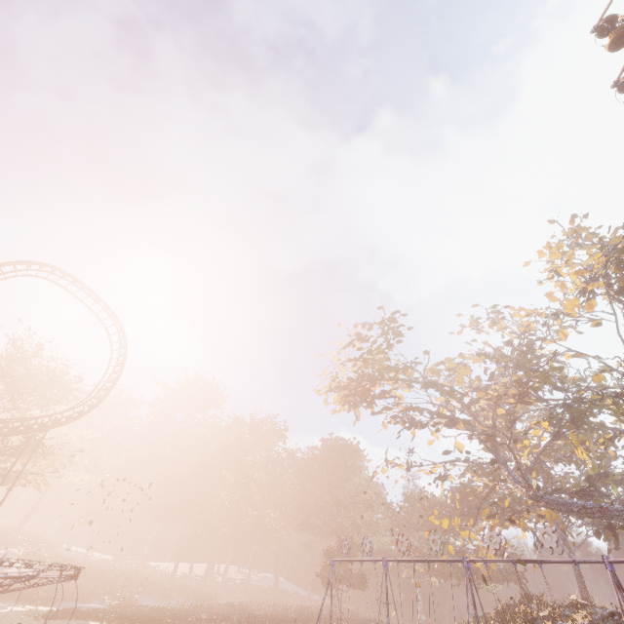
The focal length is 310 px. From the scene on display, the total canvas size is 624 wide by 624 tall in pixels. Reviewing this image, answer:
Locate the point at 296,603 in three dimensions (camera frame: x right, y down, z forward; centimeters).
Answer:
(-300, 5772, 6188)

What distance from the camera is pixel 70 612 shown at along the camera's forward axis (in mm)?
24578

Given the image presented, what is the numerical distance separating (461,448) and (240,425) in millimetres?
63010

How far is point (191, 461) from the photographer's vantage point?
225 feet

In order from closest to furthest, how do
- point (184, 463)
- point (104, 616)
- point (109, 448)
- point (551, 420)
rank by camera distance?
point (551, 420), point (104, 616), point (109, 448), point (184, 463)

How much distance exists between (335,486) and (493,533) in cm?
6135

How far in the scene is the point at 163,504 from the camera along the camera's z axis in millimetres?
57781

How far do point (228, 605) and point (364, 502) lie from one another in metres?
27.8

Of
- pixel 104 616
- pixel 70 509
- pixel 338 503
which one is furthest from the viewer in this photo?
pixel 70 509

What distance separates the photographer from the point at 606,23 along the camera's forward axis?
25484mm

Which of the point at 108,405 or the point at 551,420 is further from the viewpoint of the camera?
the point at 108,405

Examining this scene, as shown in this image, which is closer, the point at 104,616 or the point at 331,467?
the point at 104,616

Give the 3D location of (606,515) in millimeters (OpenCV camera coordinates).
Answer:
(19438, 13398, 20562)

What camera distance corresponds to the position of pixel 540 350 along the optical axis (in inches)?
1176

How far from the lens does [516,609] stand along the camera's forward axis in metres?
26.0

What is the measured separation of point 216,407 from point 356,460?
121 feet

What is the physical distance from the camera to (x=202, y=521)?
59625 millimetres

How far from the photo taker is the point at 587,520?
44.4 meters

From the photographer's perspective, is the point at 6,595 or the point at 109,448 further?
the point at 109,448

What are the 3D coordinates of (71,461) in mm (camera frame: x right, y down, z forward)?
(-25661, 15980, 33312)

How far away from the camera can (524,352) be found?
27.3 metres

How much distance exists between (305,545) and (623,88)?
92.7m

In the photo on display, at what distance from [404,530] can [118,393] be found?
210ft
